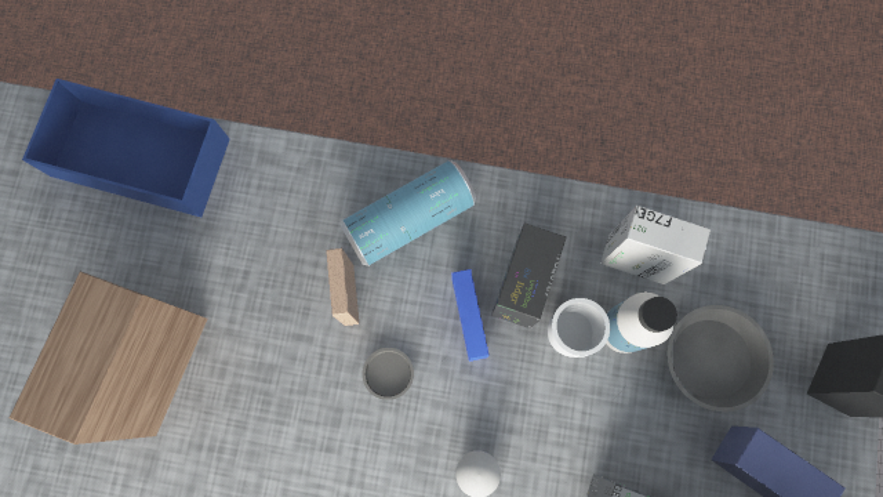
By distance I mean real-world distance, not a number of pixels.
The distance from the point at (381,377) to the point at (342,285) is 12.0 centimetres.
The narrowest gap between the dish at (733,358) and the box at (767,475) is 1.6 centimetres.
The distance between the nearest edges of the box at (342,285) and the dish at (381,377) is 3.3 centimetres.
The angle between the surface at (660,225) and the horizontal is 0°.
